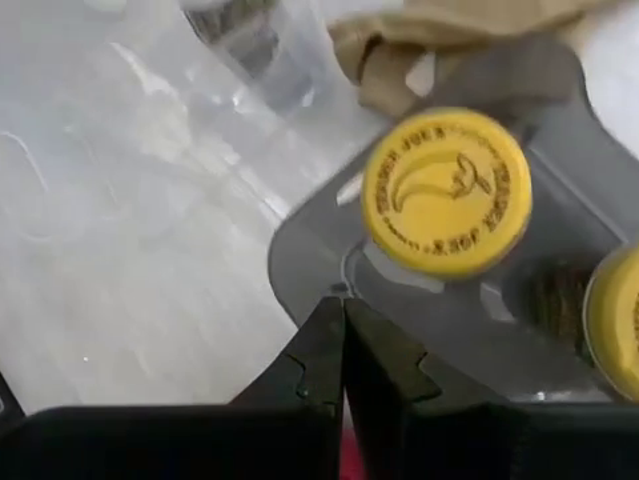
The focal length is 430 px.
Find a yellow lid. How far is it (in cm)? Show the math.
Position in the image: (445, 194)
Opposite edges: (388, 253), (508, 132)
Apparent span = sqrt((508 - 388)^2 + (253 - 132)^2) = 170 px
Real span: about 4.7 cm
Distance = focal length * real span / apparent span = 430 * 4.7 / 170 = 11.9 cm
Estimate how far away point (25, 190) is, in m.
0.340
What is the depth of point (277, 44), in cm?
20.8
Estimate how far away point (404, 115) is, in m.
0.238
